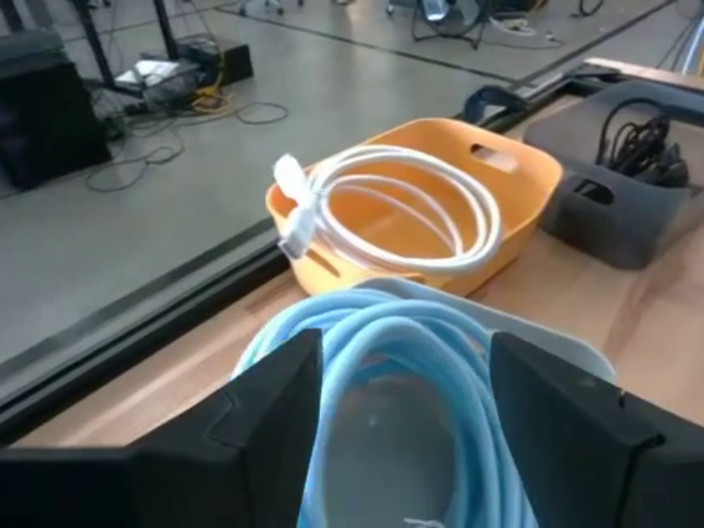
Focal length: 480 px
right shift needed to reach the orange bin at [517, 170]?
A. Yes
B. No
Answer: A
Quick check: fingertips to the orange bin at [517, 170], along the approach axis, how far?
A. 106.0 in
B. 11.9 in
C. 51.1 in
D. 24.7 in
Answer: B
